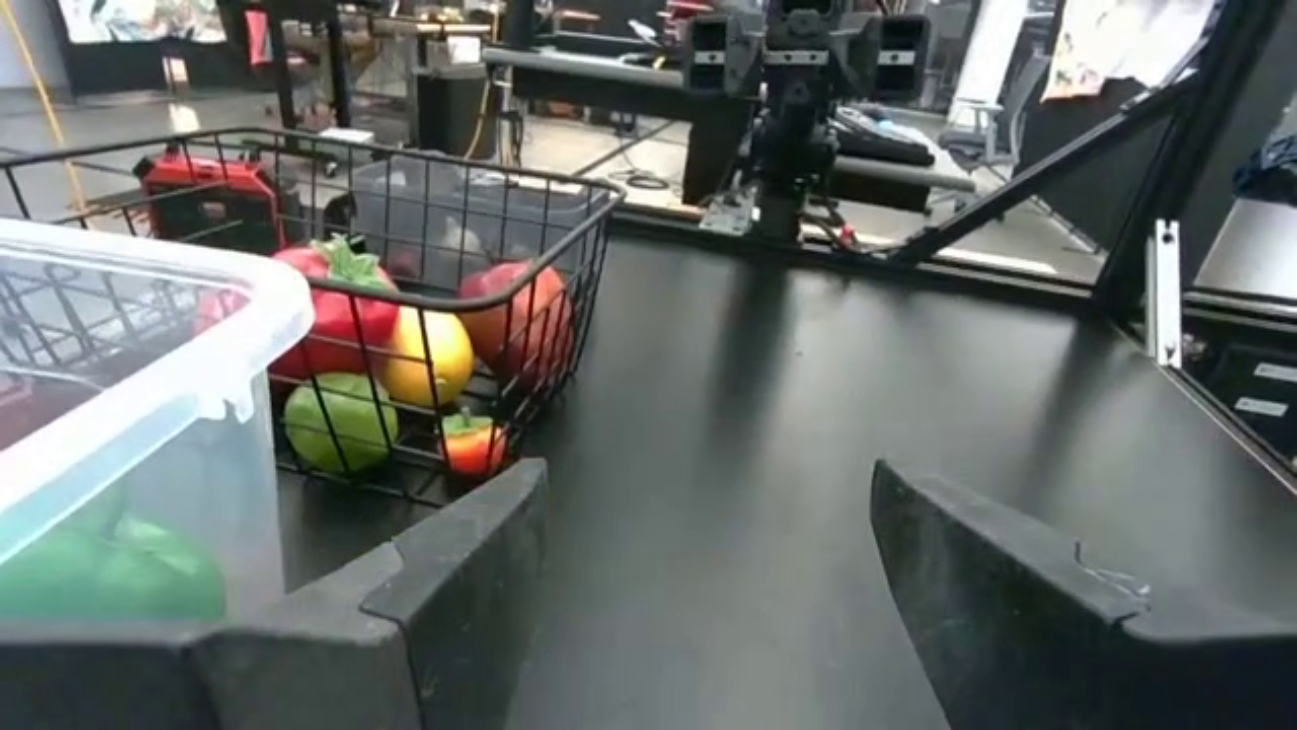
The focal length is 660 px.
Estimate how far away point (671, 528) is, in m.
0.33
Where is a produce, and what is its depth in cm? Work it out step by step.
Pixel: (357, 418)
Opposite edges: (340, 374), (340, 471)
Size in the image = 471 - 374 = 97 px
Real size ~ 4.8 cm
Distance = focal length * real size / size in the image = 660 * 4.8 / 97 = 32.7 cm
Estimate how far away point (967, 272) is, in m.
0.71
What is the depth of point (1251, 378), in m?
0.69
